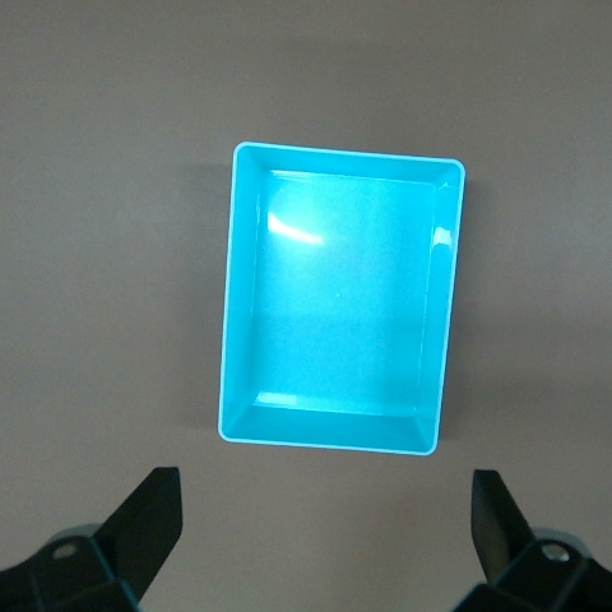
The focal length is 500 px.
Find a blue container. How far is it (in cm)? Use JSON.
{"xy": [343, 239], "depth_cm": 62.0}
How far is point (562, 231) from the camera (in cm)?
62.5
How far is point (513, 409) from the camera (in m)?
0.649
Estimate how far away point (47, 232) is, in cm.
61.0
